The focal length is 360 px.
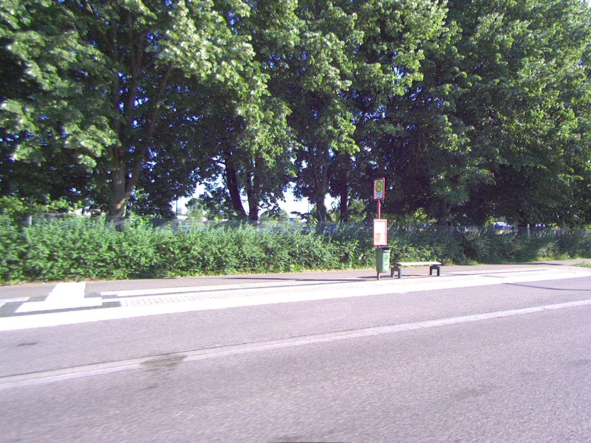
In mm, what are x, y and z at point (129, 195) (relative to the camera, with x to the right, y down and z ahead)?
(-6800, -1022, 15284)

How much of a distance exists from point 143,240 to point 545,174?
18.7 m

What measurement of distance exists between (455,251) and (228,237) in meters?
11.4

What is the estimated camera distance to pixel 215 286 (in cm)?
872

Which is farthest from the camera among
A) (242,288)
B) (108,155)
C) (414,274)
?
(108,155)

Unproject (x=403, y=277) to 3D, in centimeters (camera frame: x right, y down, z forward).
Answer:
(325, 160, 1078)

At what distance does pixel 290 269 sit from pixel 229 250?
2.40 meters

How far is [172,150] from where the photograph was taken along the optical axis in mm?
13691

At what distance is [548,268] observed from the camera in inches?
558

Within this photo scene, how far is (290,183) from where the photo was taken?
30.0m

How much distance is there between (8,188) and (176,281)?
6386 mm

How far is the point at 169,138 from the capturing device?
13.6 metres

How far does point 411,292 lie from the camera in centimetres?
909

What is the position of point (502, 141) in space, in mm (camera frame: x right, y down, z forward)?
(9284, -3449, 15836)

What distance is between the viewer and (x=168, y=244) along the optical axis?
11147mm

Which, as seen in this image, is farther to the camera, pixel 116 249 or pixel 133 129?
pixel 133 129

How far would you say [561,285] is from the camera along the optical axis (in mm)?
10919

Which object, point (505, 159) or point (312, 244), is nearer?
point (312, 244)

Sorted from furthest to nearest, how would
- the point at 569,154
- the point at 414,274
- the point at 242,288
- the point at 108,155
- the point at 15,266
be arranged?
the point at 569,154 > the point at 108,155 > the point at 414,274 > the point at 15,266 > the point at 242,288

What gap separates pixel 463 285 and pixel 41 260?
11.5 metres

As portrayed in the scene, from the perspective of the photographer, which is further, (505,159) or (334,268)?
(505,159)

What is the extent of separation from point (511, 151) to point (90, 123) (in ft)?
52.1

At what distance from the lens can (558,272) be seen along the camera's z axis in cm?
1332
